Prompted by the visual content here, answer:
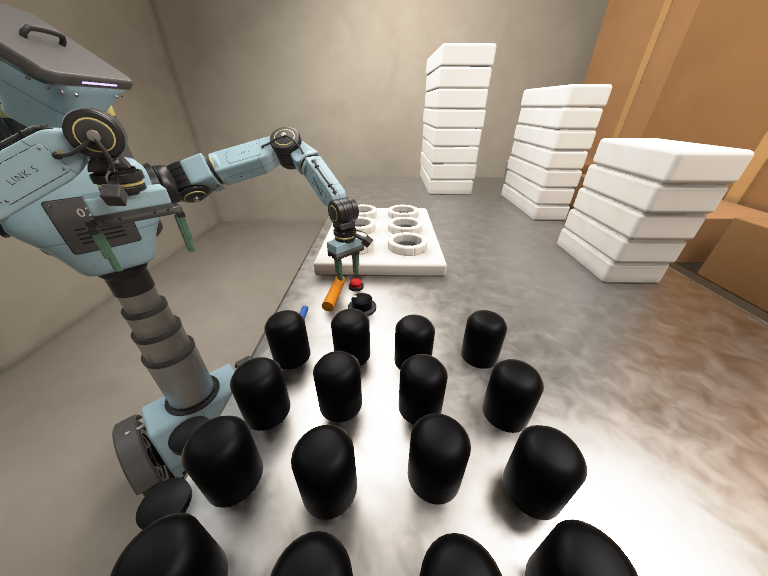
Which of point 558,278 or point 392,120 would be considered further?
point 392,120

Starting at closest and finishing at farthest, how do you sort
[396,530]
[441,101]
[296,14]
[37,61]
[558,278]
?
[396,530] < [37,61] < [558,278] < [441,101] < [296,14]

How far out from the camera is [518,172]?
1.72 meters

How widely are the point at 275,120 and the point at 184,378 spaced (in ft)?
10.76

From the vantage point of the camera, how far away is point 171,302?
2.37m

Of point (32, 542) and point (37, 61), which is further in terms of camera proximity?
point (32, 542)

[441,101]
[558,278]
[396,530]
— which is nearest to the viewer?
[396,530]

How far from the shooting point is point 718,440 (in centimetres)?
53.7

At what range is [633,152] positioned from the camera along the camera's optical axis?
880 millimetres

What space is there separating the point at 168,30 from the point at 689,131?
4.51 m

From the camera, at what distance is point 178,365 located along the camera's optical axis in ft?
3.33

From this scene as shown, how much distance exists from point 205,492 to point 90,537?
1.25 meters

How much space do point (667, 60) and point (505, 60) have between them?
5.137 feet

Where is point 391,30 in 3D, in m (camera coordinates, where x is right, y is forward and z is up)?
(0.076, 2.900, 2.609)

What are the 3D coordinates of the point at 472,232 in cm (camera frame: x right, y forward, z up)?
(43.7, 141.3, 27.4)

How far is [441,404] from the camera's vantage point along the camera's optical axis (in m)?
0.55

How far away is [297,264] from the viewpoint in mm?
2933

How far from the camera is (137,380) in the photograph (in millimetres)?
1696

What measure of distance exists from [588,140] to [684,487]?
1.41 m

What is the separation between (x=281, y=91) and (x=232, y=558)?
3.90m

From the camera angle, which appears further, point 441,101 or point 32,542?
point 441,101

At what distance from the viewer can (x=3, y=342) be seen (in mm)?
1754

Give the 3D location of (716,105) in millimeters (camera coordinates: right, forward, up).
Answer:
(1763, 1518, 968)
